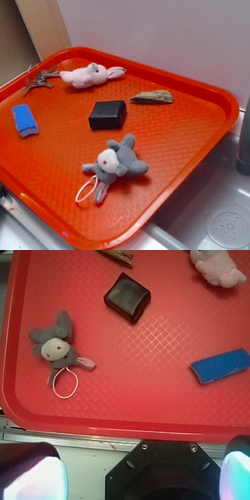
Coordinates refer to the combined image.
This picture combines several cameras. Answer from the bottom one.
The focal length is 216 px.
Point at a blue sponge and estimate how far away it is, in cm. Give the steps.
Position in the image: (222, 366)
Edges: (218, 354), (226, 376)
Span in the image = sqrt((226 - 218)^2 + (376 - 354)^2) = 23 px
Actual span: about 2.9 cm
Distance from the camera = focal length * actual span / span in the image = 216 * 2.9 / 23 = 27.2 cm
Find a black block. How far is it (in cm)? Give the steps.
Position in the image: (126, 297)
Edges: (112, 286), (144, 309)
Span in the image = sqrt((144 - 112)^2 + (309 - 286)^2) = 39 px
Actual span: about 5.0 cm
Distance from the camera = focal length * actual span / span in the image = 216 * 5.0 / 39 = 27.7 cm
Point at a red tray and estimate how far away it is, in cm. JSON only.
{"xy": [153, 415], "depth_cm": 27.9}
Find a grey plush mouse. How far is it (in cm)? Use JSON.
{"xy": [57, 346], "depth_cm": 26.2}
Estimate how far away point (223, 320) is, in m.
0.285
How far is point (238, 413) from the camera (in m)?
0.276
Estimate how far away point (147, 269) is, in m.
0.292
